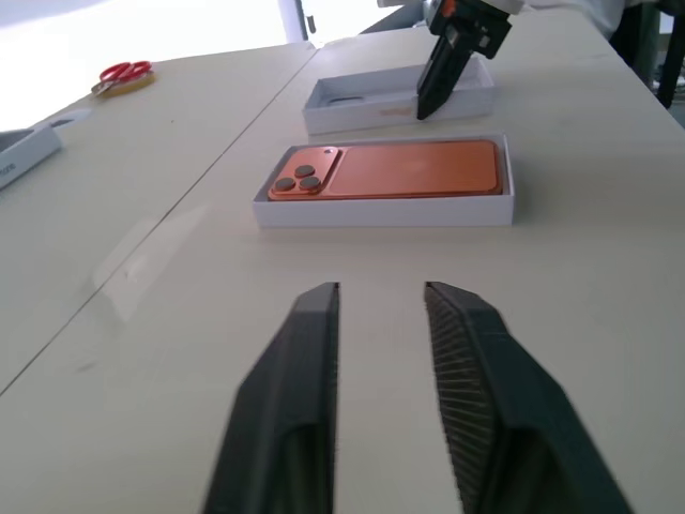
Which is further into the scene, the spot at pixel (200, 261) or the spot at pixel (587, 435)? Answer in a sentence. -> It's the spot at pixel (200, 261).
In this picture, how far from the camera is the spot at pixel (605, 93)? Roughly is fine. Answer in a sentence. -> The spot at pixel (605, 93) sits about 38 centimetres away.
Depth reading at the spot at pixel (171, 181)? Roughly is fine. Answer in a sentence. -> The spot at pixel (171, 181) sits about 40 centimetres away.
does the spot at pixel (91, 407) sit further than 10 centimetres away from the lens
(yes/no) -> yes
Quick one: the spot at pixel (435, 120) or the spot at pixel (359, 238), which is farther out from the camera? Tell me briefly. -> Probably the spot at pixel (435, 120).
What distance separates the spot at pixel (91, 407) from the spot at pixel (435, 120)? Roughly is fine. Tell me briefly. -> Roughly 35 centimetres in a straight line.
